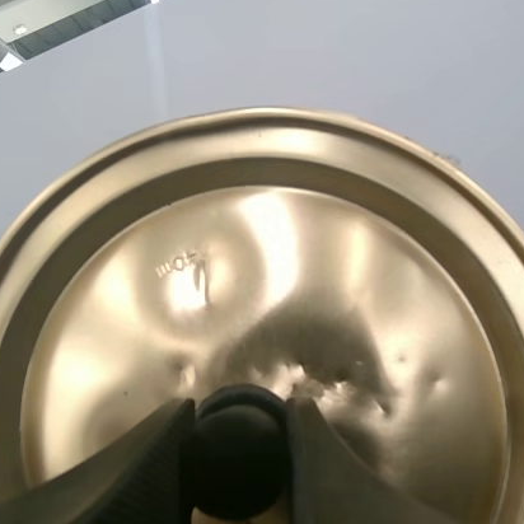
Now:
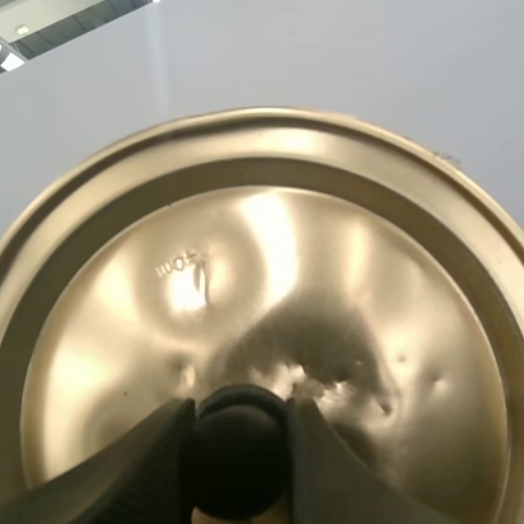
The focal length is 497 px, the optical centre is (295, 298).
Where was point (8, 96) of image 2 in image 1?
[5, 96]
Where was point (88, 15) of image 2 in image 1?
[86, 16]
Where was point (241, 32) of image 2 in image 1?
[239, 32]
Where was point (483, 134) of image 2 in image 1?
[482, 135]
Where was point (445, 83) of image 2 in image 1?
[444, 84]
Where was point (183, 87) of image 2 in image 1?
[181, 87]
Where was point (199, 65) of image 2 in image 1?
[197, 66]
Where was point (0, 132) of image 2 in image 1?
out of view
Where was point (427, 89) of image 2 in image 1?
[426, 90]
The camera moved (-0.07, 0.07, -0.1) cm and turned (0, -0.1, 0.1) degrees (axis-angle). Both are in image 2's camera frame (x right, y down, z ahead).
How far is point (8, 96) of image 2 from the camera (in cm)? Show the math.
Same point in image 1: (5, 96)
Lens distortion: small
Corrected for the turn = (5, 96) rotated by (0, 0.1, -0.1) degrees = (6, 97)
Parallax in x = 6 − 8 = -2 px, too small to triangulate
Depth by eye ≈ 44.0 cm
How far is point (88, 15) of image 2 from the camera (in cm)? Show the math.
Same point in image 1: (86, 16)
Lens distortion: too large to triangulate
Depth by eye ≈ 49.4 cm
